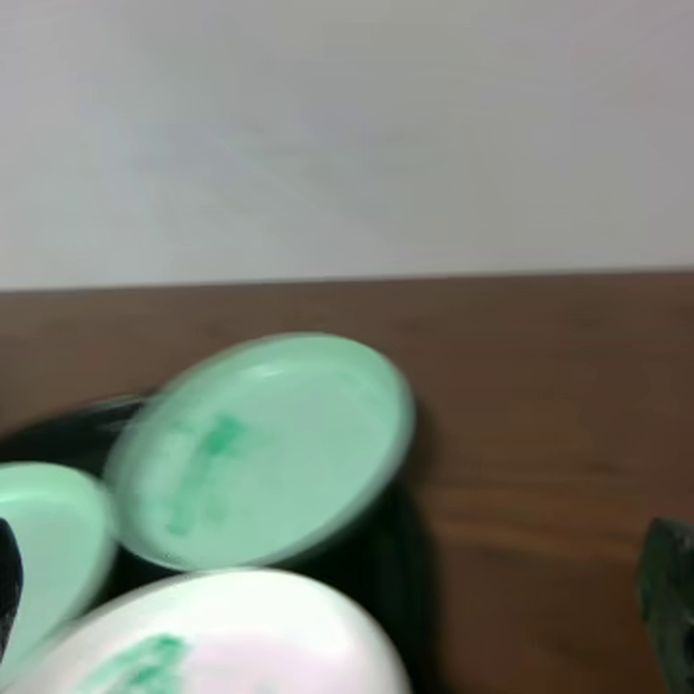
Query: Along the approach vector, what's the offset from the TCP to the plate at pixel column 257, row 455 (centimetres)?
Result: About 24.5 cm
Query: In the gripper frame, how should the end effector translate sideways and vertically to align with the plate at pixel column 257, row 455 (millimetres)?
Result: Left by 39 mm and down by 147 mm
